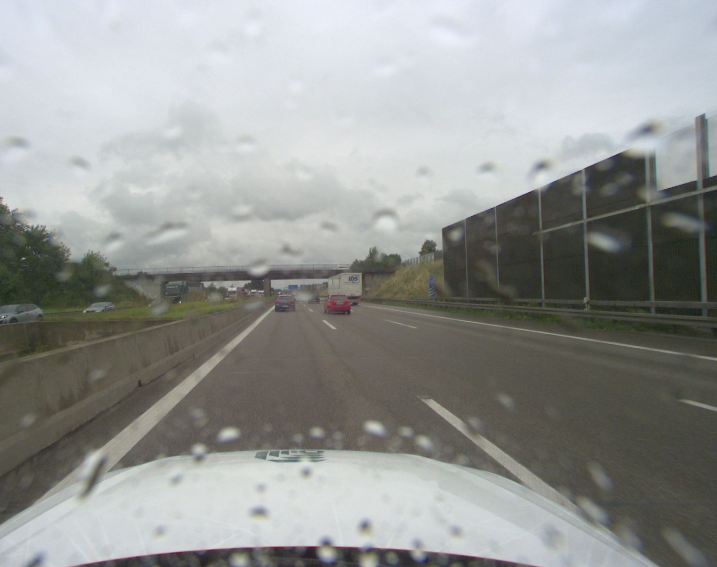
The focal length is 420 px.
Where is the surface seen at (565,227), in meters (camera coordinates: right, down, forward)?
(9.92, -2.71, 23.23)

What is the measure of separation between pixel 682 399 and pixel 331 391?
4883mm

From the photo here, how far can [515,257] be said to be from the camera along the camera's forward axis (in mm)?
28360

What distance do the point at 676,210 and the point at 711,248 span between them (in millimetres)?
1884

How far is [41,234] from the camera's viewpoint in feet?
219

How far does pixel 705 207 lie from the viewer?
1665 cm

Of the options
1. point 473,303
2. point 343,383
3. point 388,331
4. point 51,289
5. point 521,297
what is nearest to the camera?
point 343,383

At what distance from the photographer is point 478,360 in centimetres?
1017

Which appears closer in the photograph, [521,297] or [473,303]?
[521,297]

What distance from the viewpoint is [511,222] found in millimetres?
28752

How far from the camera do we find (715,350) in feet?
40.5

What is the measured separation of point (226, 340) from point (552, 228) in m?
18.3

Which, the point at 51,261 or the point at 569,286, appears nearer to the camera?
the point at 569,286

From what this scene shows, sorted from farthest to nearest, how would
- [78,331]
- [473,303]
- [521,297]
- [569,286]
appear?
1. [473,303]
2. [521,297]
3. [569,286]
4. [78,331]

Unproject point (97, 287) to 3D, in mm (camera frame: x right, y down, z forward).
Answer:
(-45992, 749, 67410)

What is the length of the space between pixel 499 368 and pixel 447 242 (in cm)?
3113

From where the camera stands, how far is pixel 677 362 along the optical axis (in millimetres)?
10183

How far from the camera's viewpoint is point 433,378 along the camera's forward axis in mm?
8013

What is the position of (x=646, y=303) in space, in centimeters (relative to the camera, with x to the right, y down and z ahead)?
(1013, 74, 1744)

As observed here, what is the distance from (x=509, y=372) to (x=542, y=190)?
63.9 ft

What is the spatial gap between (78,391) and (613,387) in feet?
25.7

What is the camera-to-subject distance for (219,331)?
1362 cm

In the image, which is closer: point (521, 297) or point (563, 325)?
point (563, 325)
